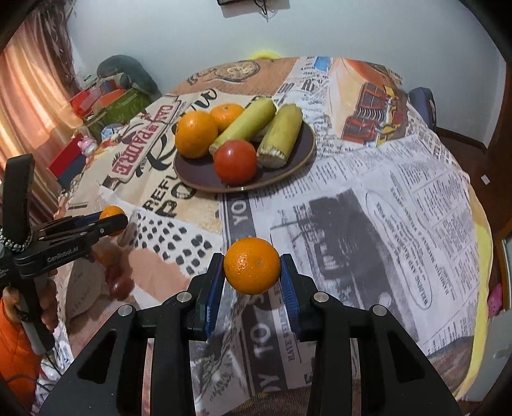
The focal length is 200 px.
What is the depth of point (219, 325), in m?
0.137
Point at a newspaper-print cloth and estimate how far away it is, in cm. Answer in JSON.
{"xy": [368, 208], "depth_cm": 17.3}
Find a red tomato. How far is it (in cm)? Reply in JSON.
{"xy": [235, 162], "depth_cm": 19.5}
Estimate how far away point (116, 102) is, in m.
1.048
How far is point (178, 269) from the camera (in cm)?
17.2
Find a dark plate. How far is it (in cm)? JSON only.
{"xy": [298, 157], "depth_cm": 21.8}
